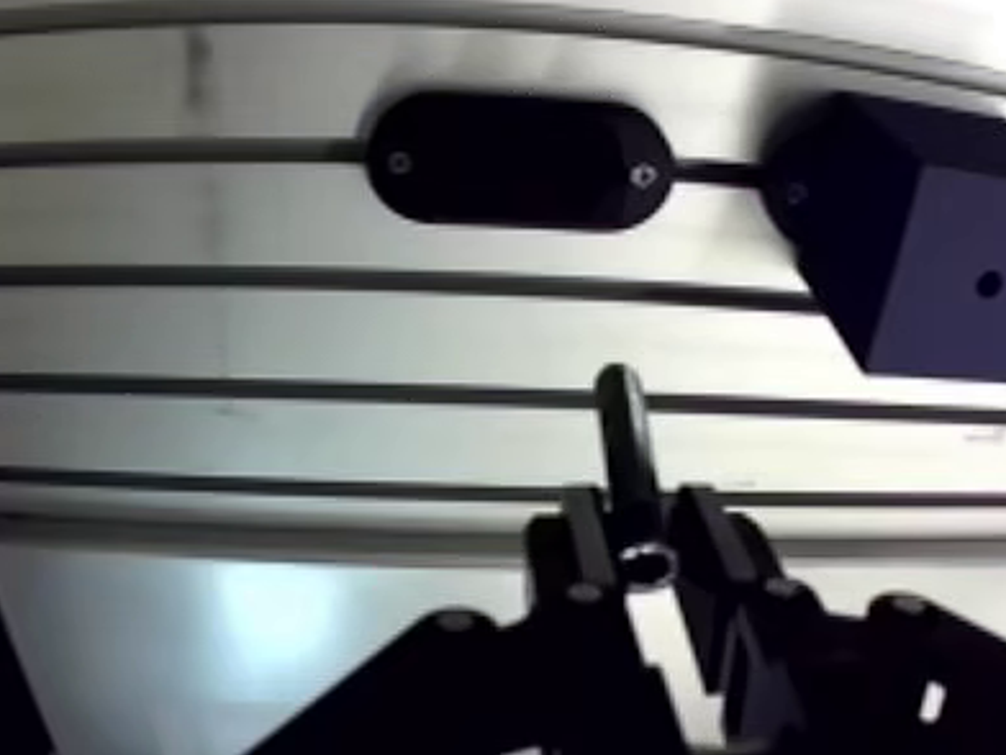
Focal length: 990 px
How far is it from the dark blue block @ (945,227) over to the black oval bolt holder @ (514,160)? Approximately 5.5 in
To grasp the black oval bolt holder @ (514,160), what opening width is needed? Approximately 1.8 in
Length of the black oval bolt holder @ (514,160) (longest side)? Approximately 4.2 in
